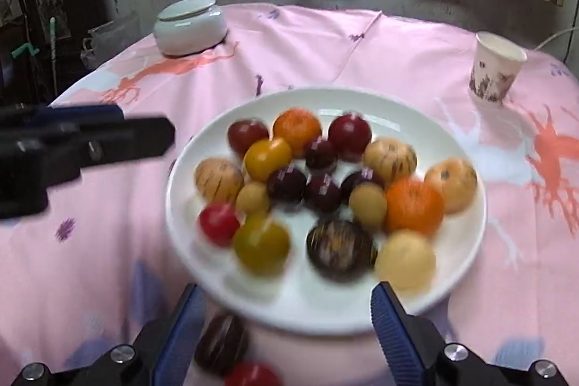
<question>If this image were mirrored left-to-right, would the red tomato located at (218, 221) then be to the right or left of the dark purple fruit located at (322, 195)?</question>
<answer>right</answer>
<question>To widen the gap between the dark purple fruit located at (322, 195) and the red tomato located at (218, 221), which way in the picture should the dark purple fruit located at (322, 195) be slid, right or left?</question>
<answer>right</answer>
